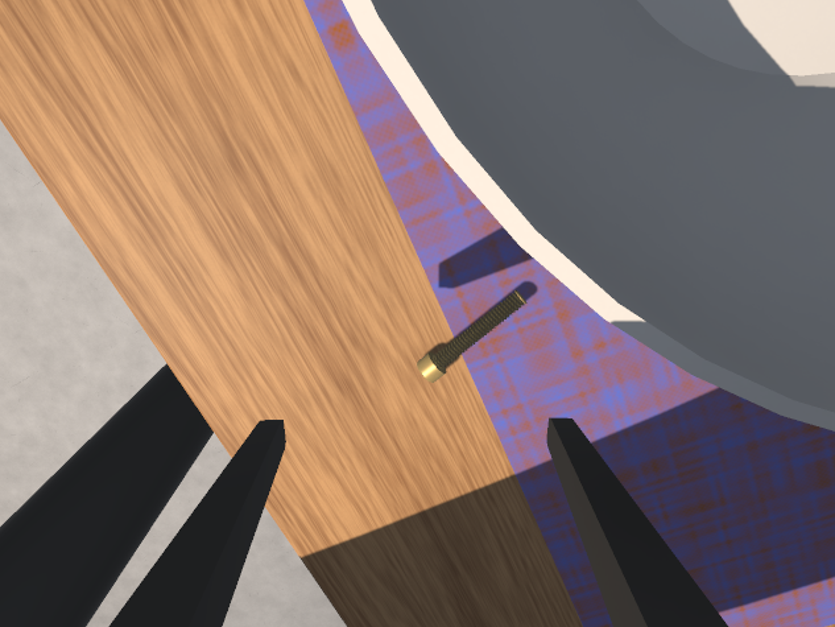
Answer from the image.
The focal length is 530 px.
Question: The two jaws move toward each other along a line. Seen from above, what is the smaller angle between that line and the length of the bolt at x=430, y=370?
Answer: 42 degrees

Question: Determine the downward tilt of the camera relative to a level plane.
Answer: 68 degrees

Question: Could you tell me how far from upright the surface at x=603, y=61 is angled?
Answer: 46 degrees

